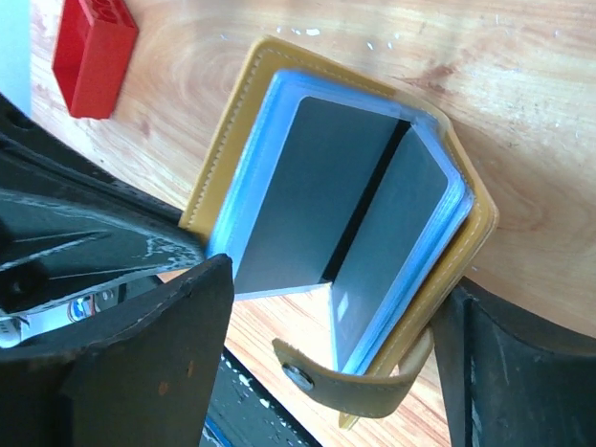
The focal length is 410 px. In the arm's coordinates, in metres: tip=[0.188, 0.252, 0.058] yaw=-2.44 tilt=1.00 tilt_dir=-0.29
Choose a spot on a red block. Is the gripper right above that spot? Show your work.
Red block: pixel (92, 47)
Going straight down, the gripper lands at: (357, 257)
Error right in the picture ≈ -0.260 m
Error up in the picture ≈ 0.134 m
Picture right, in the arm's axes = (cos(yaw), sin(yaw)) = (cos(-2.44), sin(-2.44)) = (-0.764, -0.645)
Picture up, in the arm's axes = (-sin(yaw), cos(yaw)) = (0.645, -0.764)
Move = error right * picture right + error up * picture up = -0.260 * (-0.764, -0.645) + 0.134 * (0.645, -0.764) = (0.285, 0.065) m
Goal = tip + move = (0.188, 0.252) + (0.285, 0.065) = (0.473, 0.317) m
Length of the move = sqrt(0.285^2 + 0.065^2) = 0.292 m
Lined up (within 0.02 m)? 0.292 >= 0.02, so no
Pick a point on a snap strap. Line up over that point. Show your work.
Snap strap: pixel (364, 390)
Going straight down, the gripper lands at: (357, 257)
Error right in the picture ≈ 0.034 m
Error up in the picture ≈ -0.028 m
Picture right, in the arm's axes = (cos(yaw), sin(yaw)) = (cos(-2.44), sin(-2.44)) = (-0.764, -0.645)
Picture up, in the arm's axes = (-sin(yaw), cos(yaw)) = (0.645, -0.764)
Move = error right * picture right + error up * picture up = 0.034 * (-0.764, -0.645) + (-0.028) * (0.645, -0.764) = (-0.044, -0.001) m
Goal = tip + move = (0.188, 0.252) + (-0.044, -0.001) = (0.144, 0.251) m
Length of the move = sqrt((-0.044)^2 + (-0.001)^2) = 0.044 m
Lined up already (within 0.02 m)? 0.044 >= 0.02, so no
